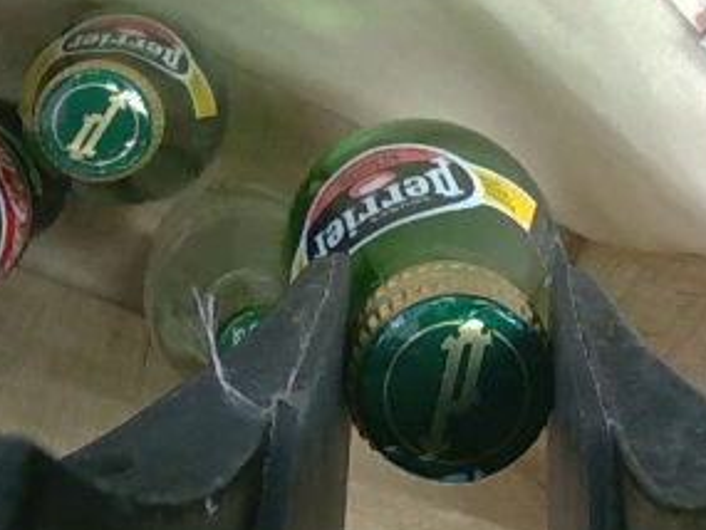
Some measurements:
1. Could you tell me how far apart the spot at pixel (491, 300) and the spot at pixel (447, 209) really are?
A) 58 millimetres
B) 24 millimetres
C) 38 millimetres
B
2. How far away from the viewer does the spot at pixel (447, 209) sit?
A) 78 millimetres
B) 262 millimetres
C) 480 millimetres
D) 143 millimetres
D
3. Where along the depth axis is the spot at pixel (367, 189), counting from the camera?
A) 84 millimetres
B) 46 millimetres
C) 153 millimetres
C
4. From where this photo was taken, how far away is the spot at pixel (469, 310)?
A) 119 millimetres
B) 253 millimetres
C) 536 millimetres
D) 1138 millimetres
A
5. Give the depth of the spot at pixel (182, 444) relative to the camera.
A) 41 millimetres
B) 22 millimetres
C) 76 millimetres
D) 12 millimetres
C
